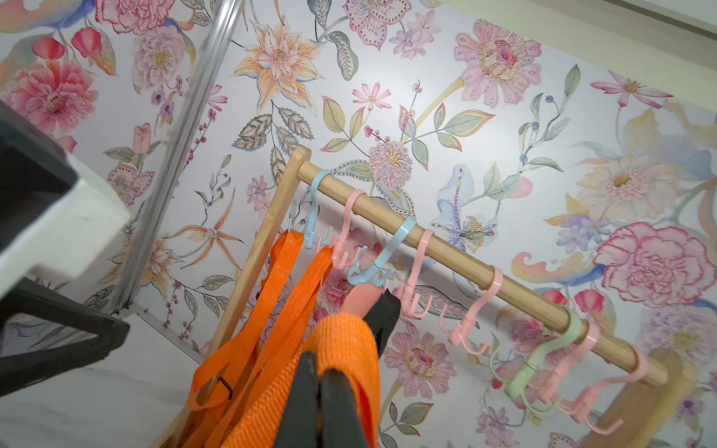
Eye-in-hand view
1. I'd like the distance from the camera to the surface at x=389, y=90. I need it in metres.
Around 0.654 metres.
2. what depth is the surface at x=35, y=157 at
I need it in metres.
Estimated at 0.074 metres.
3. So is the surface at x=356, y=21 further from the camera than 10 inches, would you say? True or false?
True
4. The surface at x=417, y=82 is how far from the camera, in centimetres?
I'd say 64.5 centimetres.
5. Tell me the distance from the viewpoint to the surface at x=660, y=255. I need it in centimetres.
Maybe 65.1 centimetres.
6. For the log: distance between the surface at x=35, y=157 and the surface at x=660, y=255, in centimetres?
approx 85.4 centimetres
